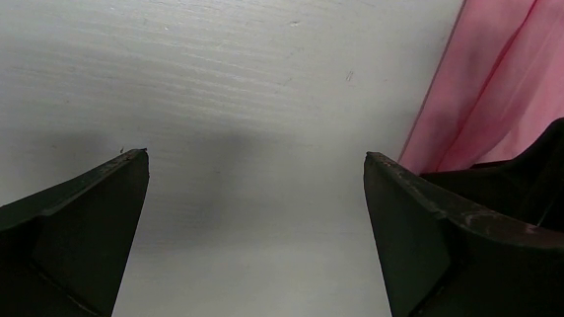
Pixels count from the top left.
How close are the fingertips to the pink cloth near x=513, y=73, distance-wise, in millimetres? 220 mm.
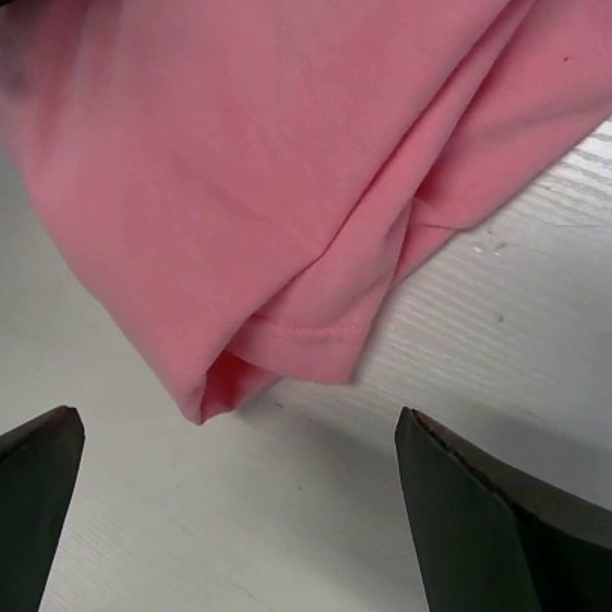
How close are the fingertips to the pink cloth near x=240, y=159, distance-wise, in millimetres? 95 mm.
